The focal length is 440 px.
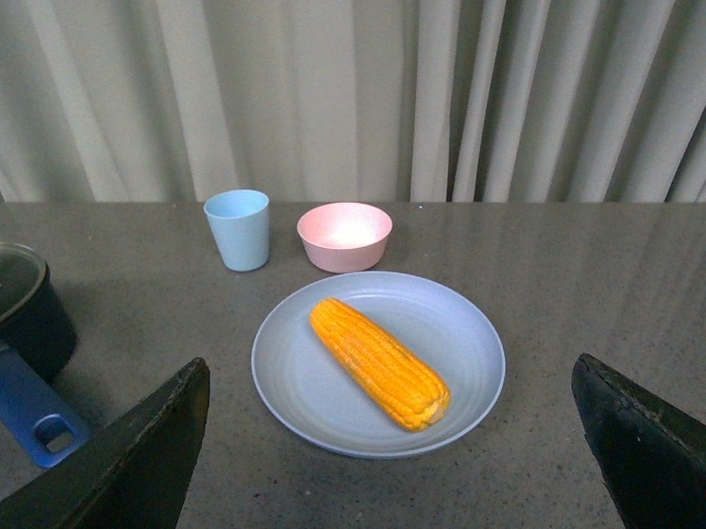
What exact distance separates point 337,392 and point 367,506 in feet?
0.323

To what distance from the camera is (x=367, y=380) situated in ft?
1.152

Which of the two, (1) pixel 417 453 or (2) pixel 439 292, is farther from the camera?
(2) pixel 439 292

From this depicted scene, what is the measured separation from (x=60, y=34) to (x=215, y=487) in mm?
603

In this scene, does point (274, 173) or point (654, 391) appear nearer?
point (654, 391)

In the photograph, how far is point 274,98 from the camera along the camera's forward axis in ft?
2.098

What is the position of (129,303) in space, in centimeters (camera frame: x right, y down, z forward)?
(-25.4, 3.8, 49.6)

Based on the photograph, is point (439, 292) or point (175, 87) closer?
point (439, 292)

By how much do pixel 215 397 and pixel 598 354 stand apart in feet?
1.184

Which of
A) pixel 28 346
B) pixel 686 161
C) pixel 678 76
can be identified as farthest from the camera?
pixel 686 161

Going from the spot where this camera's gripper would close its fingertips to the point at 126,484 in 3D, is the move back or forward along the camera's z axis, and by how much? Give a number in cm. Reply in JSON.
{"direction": "back", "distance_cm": 3.2}

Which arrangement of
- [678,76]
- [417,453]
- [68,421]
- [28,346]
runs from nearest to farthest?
[68,421], [417,453], [28,346], [678,76]

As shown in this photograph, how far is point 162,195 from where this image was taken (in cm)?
72.5

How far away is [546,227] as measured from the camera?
63.5 centimetres

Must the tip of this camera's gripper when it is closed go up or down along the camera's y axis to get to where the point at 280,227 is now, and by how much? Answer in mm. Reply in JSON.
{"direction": "up", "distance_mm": 84}

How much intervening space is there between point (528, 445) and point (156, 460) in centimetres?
33.0

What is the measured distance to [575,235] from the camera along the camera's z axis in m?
0.615

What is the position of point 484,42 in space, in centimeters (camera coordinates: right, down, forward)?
(16.8, -29.1, 55.7)

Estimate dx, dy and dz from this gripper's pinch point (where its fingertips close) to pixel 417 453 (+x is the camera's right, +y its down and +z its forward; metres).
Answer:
(0.038, 0.107, 0.209)

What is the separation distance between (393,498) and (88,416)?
261 millimetres

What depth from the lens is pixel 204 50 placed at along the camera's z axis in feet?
1.875

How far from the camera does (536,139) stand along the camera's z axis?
2.151 feet

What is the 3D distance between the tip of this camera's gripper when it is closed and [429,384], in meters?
0.250

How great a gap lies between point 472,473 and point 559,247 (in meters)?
0.373

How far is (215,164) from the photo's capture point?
67.1 cm

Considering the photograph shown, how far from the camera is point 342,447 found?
32.2cm

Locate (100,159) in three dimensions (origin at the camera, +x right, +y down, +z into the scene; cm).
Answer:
(-39.8, -17.5, 68.7)
